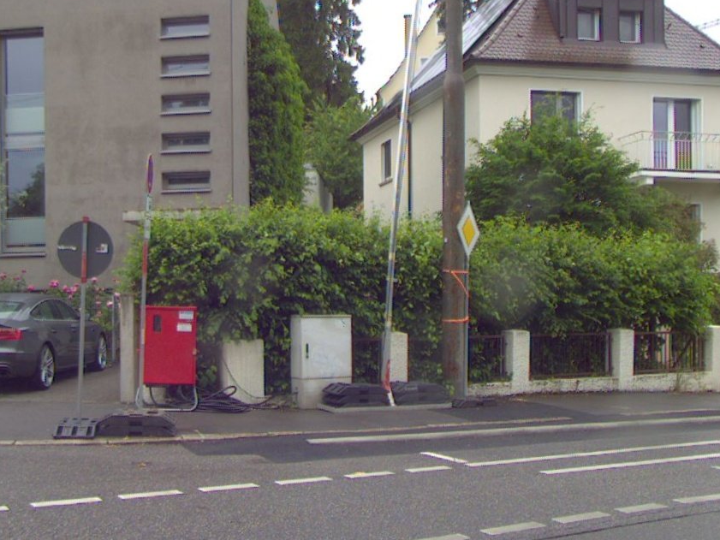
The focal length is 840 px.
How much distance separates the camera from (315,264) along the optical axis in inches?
462

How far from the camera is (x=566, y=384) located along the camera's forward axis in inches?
572

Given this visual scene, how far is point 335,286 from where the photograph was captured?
1206 centimetres

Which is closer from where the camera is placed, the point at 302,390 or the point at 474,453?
the point at 474,453

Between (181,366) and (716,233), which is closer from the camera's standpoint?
(181,366)

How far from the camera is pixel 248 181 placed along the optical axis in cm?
2074

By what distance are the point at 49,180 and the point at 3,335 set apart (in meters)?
7.88

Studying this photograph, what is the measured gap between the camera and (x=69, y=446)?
7.79m

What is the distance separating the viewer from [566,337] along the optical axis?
15519 mm

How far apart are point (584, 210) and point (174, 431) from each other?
508 inches

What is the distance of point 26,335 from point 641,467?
798 cm

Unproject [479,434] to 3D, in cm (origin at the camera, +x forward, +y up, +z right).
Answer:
(980, -180, 133)

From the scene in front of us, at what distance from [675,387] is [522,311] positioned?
11.2ft

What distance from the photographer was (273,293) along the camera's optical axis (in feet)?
38.2

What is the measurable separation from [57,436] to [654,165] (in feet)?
68.1

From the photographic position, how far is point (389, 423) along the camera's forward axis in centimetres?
973

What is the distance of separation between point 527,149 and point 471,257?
21.4ft

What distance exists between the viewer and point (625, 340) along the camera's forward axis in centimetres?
1531

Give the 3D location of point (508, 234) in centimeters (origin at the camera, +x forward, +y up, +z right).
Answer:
(1436, 56, 239)

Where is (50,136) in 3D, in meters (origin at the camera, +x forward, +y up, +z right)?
(18.35, 2.90, -6.96)

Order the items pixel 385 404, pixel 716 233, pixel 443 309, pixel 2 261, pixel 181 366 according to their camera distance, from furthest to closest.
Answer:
pixel 716 233
pixel 2 261
pixel 443 309
pixel 385 404
pixel 181 366

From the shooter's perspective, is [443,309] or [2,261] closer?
[443,309]

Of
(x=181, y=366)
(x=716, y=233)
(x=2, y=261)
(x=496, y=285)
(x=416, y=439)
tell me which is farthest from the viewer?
(x=716, y=233)
